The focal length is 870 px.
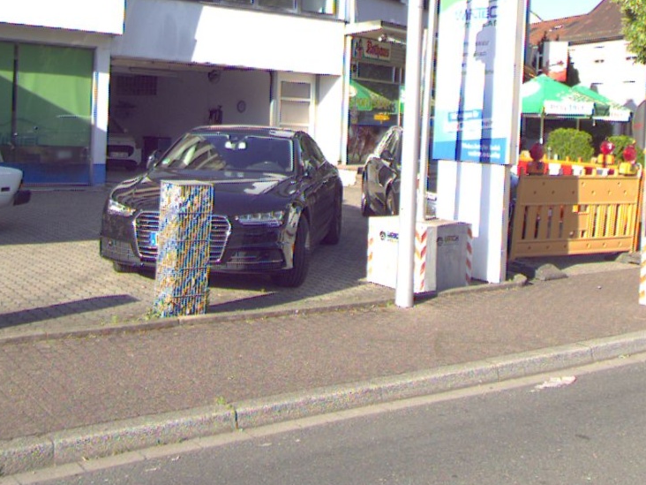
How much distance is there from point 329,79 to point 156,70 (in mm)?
6657

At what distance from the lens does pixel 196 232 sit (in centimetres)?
649

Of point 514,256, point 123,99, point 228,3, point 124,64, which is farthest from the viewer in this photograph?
point 123,99

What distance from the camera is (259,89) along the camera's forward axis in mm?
22938

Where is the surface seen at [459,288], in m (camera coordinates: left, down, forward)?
(-1.20, 0.38, 8.04)

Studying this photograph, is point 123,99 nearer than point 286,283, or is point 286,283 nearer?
point 286,283

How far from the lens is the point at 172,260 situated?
645cm

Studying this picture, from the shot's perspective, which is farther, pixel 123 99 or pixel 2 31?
pixel 123 99

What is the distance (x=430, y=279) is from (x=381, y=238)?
0.58m

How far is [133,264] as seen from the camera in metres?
8.35

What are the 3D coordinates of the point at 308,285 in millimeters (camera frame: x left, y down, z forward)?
(149, 368, 7981)

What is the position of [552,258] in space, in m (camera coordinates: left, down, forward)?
(-2.67, 0.16, 10.56)

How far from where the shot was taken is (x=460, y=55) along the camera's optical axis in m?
8.94

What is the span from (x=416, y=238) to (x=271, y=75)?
13.6 metres

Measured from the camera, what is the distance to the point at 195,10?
61.6 feet

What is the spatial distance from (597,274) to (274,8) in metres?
12.5

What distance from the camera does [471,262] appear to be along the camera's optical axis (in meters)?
9.03

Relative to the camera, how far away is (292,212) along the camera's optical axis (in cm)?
818

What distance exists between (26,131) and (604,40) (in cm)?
6609

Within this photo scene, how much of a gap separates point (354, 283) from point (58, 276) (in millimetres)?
2712

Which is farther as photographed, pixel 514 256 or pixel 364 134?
pixel 364 134

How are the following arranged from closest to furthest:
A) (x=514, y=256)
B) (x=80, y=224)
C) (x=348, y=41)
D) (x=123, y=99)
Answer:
(x=514, y=256), (x=80, y=224), (x=348, y=41), (x=123, y=99)

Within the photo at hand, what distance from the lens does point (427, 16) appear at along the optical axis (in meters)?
8.26
